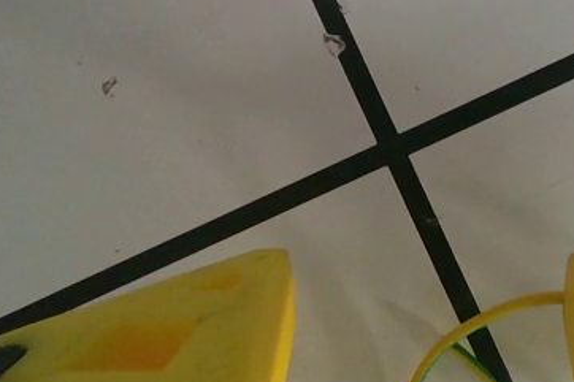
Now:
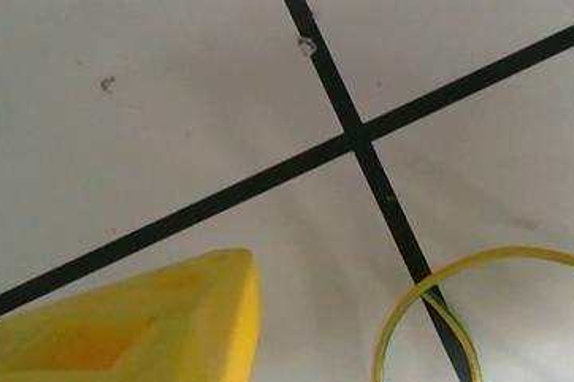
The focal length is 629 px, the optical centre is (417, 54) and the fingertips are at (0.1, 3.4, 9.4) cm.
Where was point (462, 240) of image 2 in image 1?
[514, 272]
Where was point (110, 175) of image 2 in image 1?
[114, 188]
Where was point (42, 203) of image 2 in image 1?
[41, 218]
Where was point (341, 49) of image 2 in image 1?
[373, 49]
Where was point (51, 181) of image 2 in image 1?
[51, 194]
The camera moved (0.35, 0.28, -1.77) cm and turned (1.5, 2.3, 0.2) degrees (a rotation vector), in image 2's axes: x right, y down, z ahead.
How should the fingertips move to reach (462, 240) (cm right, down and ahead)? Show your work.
In image 1: (514, 272)
Lens distortion: small
Corrected for the turn = (514, 272) rotated by (-1.5, -2.3, -0.2) degrees = (490, 289)
Parallax in y = 289 - 240 = 49 px
Pixels from centre = 289 - 54 = 235 px
Depth = (focal length × move down - pixels from centre × move ahead) / parallax = (629 × 0.28 - 235 × (-1.77)) / 49 = (176.12 - (-415.95)) / 49 = 592.07 / 49 = 12.1 cm
Right of the camera = (x - centre x) × depth / focal length = (462 - 417) × 12.1 / 629 = 0.9 cm
Down from the camera = (y - centre y) × depth / focal length = (240 - 54) × 12.1 / 629 = 3.6 cm
From the fingertips = (right, down, depth) - fingertips = (0.9, 3.6, 12.1) - (0.1, 3.4, 9.4) = (0.8, 0.2, 2.7) cm
If I closed now, would that point be between the fingertips? no
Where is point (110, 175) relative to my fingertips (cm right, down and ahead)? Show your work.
In image 1: (114, 188)
Lens distortion: small
Corrected for the turn = (114, 188) rotated by (-1.5, -2.3, -0.2) degrees = (81, 209)
Parallax in y = 209 - 175 = 34 px
Pixels from centre = 209 - 54 = 155 px
Depth = (focal length × move down - pixels from centre × move ahead) / parallax = (629 × 0.28 - 155 × (-1.77)) / 34 = (176.12 - (-274.35)) / 34 = 450.47 / 34 = 13.2 cm
Right of the camera = (x - centre x) × depth / focal length = (110 - 417) × 13.2 / 629 = -6.4 cm
Down from the camera = (y - centre y) × depth / focal length = (175 - 54) × 13.2 / 629 = 2.5 cm
From the fingertips = (right, down, depth) - fingertips = (-6.4, 2.5, 13.2) - (0.1, 3.4, 9.4) = (-6.5, -0.9, 3.8) cm
If I closed now, would that point be between the fingertips? no
